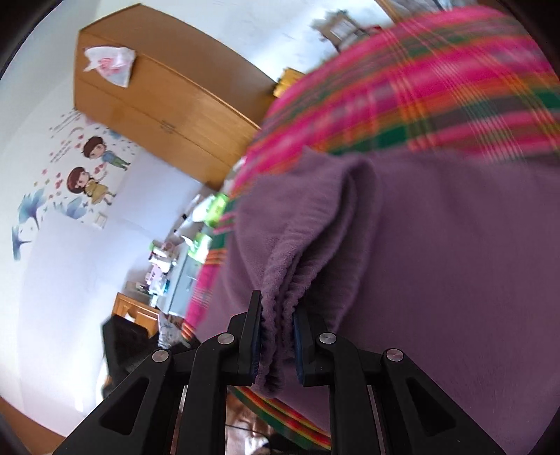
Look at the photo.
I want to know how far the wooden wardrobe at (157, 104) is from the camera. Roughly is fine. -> 37 inches
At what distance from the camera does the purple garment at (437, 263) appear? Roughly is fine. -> 4 inches
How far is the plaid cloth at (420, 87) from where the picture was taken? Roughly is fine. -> 6 inches
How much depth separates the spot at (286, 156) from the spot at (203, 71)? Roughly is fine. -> 21 inches
